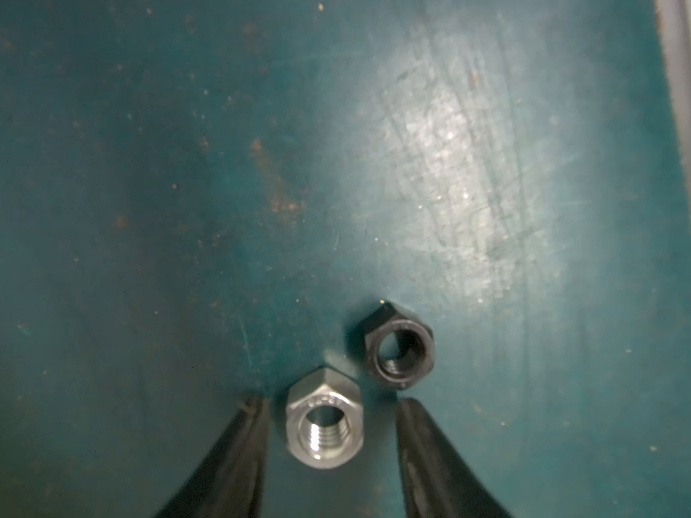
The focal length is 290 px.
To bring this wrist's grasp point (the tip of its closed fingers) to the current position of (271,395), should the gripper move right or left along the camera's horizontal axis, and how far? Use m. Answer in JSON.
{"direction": "left", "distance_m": 0.021}

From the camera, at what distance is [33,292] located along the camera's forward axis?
8.6 centimetres

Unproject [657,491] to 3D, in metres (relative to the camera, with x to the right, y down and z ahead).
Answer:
(0.118, 0.082, 0.118)

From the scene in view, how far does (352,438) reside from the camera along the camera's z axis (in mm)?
92

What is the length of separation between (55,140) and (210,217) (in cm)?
4.8

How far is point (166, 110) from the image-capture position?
0.082 meters

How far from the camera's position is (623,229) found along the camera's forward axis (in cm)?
10.1

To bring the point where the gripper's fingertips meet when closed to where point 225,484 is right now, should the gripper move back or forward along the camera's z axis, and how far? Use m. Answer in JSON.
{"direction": "back", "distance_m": 0.033}

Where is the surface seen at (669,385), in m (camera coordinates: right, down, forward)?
(0.117, 0.043, 0.111)

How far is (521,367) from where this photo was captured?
105 mm

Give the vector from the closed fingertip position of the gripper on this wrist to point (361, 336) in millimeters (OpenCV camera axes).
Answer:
(9, -24, 1)

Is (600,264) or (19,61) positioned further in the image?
(600,264)

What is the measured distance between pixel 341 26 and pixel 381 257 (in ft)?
0.215

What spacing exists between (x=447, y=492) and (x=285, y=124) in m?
0.095

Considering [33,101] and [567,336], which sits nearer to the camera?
[33,101]

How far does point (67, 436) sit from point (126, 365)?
0.102 ft

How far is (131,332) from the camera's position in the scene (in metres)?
0.090

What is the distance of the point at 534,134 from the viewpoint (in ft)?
0.306

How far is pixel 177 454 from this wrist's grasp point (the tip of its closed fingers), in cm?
5.5

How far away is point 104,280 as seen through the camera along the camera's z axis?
0.087 m

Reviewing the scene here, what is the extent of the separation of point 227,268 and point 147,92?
5.3cm

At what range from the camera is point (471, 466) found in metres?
0.108

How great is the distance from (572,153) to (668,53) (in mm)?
41

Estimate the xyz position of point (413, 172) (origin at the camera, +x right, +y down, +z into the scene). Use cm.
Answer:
(2.1, -2.6, 9.1)
